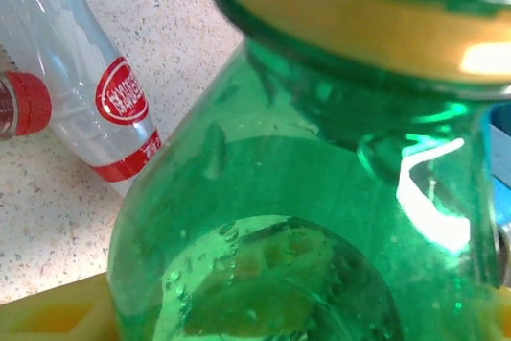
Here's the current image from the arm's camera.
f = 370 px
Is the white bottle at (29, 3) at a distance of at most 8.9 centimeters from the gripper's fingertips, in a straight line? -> No
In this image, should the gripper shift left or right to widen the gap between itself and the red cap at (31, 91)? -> Right
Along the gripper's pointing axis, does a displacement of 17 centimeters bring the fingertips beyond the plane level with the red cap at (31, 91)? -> Yes
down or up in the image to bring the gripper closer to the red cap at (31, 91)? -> Up
